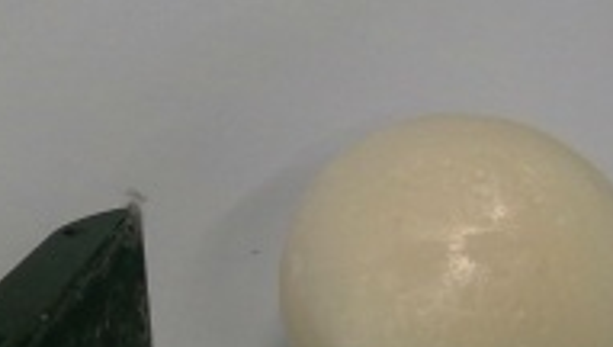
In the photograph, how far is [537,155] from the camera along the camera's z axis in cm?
12.9

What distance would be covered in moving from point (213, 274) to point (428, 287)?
0.058m

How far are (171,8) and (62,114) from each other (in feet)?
0.146

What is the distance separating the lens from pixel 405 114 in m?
0.180

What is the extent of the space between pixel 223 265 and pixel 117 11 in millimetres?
87

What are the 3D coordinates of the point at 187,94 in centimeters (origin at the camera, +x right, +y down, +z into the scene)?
(-3.1, -2.0, 18.4)

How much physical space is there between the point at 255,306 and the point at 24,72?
0.306 ft

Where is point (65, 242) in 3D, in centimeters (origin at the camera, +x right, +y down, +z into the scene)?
(-3.0, 0.9, 8.7)

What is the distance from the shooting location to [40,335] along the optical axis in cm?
6.9

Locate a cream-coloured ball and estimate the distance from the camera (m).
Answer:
(463, 290), 0.115 m

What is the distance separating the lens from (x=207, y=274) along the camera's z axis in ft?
0.512

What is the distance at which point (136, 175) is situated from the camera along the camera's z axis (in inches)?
6.74

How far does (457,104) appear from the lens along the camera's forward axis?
0.181 meters

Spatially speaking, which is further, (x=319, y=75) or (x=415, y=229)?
(x=319, y=75)

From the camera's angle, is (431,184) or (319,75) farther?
(319,75)

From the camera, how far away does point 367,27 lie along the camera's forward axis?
19.6cm

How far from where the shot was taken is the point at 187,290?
15.4 centimetres

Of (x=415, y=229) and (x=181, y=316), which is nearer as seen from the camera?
(x=415, y=229)
